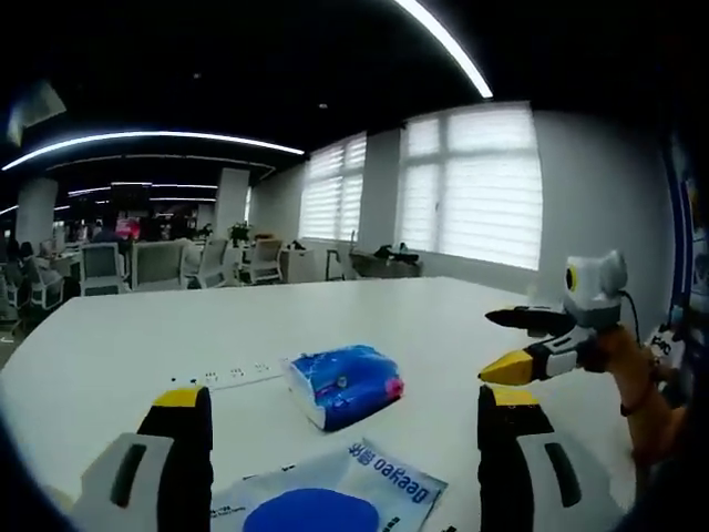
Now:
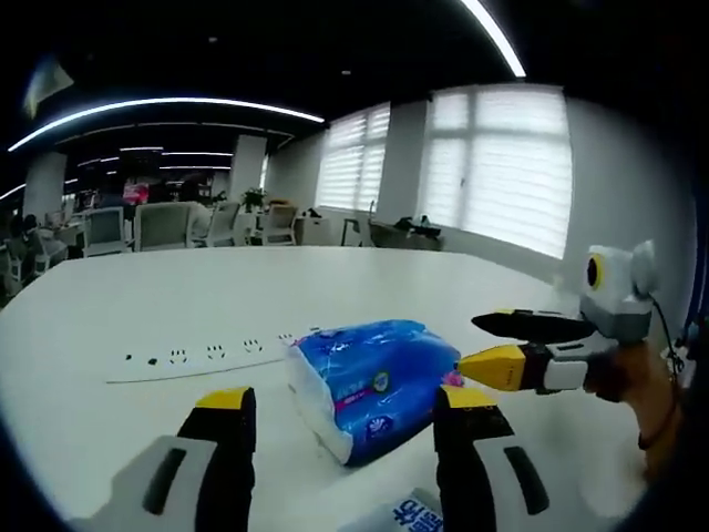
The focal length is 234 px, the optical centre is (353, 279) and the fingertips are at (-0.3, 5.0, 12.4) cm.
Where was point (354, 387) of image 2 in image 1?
[326, 384]
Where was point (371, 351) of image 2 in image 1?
[336, 364]
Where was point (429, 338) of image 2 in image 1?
[373, 355]
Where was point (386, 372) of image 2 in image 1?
[344, 376]
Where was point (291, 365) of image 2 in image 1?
[289, 375]
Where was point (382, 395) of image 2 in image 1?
[343, 389]
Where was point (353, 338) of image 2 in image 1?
[324, 357]
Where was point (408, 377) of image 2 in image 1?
[359, 379]
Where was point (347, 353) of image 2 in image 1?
[320, 365]
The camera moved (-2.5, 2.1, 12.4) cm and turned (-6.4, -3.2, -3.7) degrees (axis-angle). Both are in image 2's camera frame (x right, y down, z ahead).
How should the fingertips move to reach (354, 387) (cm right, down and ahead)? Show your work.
Same point in image 1: (326, 384)
Lens distortion: too large to triangulate
Depth by eye: about 13.6 cm
Right of the camera: about 0.1 cm
Down from the camera: about 6.8 cm
Offset = (right, down, depth) - fingertips = (0.1, 6.8, 13.6) - (-0.3, 5.0, 12.4) = (0.4, 1.8, 1.2) cm
Between the fingers? maybe
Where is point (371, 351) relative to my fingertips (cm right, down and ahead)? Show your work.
Same point in image 1: (336, 364)
Lens distortion: too large to triangulate
Depth by eye: about 16.1 cm
Right of the camera: about 1.3 cm
Down from the camera: about 5.2 cm
Offset = (right, down, depth) - fingertips = (1.3, 5.2, 16.1) - (-0.3, 5.0, 12.4) = (1.6, 0.2, 3.7) cm
Between the fingers? no
